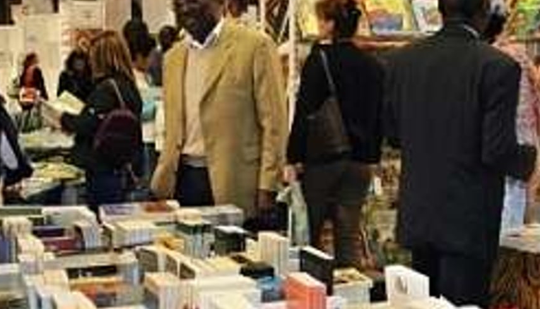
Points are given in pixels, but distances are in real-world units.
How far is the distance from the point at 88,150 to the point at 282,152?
6.11ft

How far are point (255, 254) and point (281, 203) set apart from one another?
2290 mm

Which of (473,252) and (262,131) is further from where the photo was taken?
(262,131)

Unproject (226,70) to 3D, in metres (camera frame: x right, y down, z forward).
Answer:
(-0.17, -0.34, 3.74)

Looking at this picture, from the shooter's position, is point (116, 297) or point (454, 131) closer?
point (116, 297)

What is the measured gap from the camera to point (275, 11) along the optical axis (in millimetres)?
5695

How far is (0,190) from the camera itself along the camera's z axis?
470 cm

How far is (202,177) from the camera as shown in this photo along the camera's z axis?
389cm

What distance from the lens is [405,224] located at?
132 inches

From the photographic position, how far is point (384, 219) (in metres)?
5.67

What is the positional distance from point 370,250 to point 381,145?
1136 millimetres

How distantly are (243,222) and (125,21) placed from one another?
603 centimetres

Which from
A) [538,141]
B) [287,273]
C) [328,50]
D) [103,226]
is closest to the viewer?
[287,273]

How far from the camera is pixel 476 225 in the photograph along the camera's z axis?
316cm

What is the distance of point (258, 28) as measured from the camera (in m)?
5.50

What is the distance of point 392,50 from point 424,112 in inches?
68.9

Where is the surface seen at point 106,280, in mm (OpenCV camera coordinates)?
(-410, 316, 2328)

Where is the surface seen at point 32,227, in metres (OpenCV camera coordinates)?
(-0.72, 0.22, 2.82)

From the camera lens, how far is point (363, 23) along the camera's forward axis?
17.9 ft

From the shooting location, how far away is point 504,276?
330cm

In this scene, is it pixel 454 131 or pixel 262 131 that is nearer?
pixel 454 131

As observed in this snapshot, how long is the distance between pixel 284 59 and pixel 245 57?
1.72 metres

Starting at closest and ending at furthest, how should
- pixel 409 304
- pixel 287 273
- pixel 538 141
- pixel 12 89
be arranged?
pixel 409 304 < pixel 287 273 < pixel 538 141 < pixel 12 89
